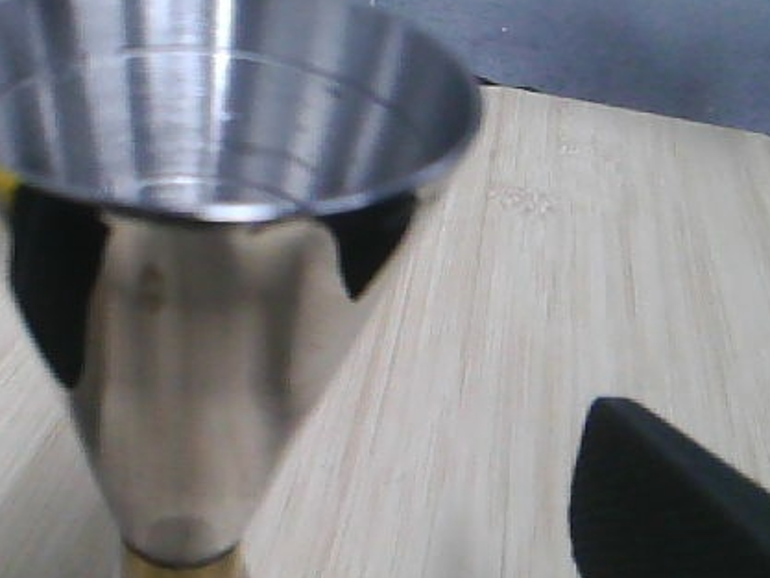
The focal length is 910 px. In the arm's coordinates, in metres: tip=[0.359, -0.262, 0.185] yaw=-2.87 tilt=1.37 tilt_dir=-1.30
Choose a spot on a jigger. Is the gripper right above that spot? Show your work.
Jigger: pixel (200, 157)
Going straight down, the gripper lands at: (249, 452)
Offset right in the picture ≈ -0.008 m
Offset up in the picture ≈ 0.006 m
Picture right, in the arm's axes = (cos(yaw), sin(yaw)) = (cos(-2.87), sin(-2.87)) = (-0.963, -0.268)
Picture up, in the arm's axes = (-sin(yaw), cos(yaw)) = (0.268, -0.963)
Move = offset right * picture right + offset up * picture up = -0.008 * (-0.963, -0.268) + 0.006 * (0.268, -0.963) = (0.009, -0.004) m
New position = tip + move = (0.359, -0.262) + (0.009, -0.004) = (0.368, -0.266) m
Length of the move = sqrt(0.009^2 + (-0.004)^2) = 0.010 m
Lined up (within 0.02 m)? 0.010 < 0.02, so yes
